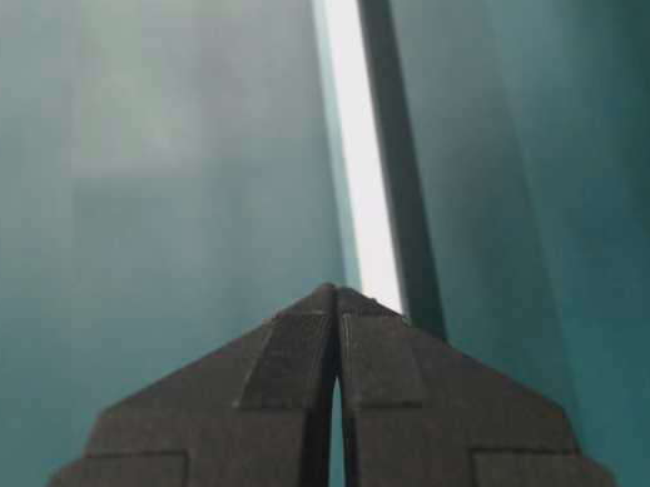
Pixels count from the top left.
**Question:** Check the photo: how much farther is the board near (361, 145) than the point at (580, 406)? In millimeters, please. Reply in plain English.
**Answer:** About 73 mm.

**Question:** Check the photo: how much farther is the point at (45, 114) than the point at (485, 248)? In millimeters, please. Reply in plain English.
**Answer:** About 92 mm.

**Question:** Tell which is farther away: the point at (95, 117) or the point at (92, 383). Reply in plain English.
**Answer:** It would be the point at (95, 117).

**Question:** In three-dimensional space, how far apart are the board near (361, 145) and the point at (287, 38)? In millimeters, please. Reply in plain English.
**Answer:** roughly 86 mm

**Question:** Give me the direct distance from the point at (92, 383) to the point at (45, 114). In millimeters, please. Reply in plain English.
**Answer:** That's roughly 170 mm.

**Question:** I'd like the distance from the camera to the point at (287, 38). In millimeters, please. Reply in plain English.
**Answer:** About 461 mm from the camera.

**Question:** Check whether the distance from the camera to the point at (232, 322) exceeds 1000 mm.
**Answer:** No.

